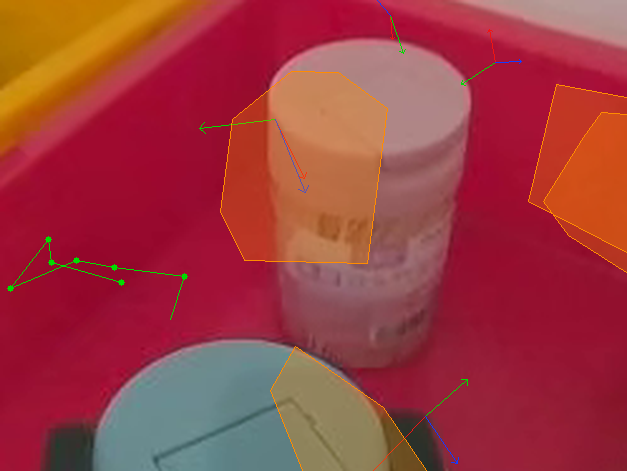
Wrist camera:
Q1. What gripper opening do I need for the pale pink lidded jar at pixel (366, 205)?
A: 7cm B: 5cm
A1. B

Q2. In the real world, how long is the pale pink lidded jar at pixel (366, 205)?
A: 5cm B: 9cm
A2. B

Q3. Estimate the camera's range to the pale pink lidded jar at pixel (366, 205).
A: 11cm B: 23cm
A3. B

